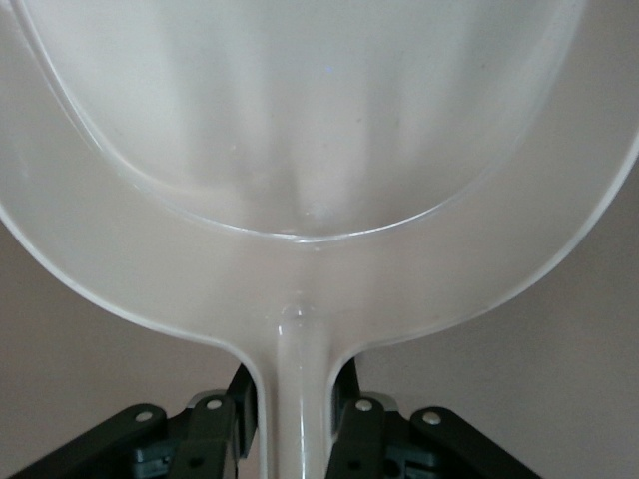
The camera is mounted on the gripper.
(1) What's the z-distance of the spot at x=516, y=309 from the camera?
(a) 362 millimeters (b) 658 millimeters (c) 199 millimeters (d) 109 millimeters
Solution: (c)
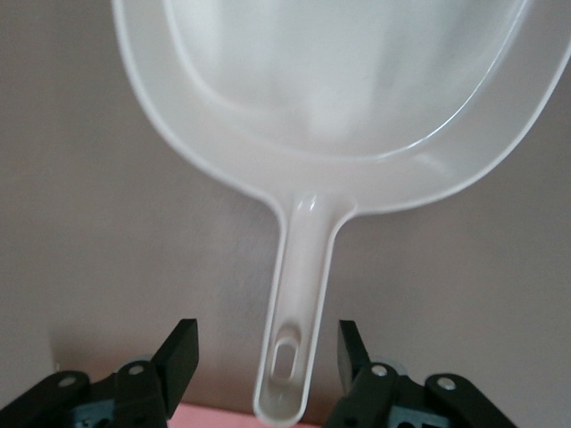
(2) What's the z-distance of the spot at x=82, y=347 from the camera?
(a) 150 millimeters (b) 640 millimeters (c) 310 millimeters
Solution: (c)
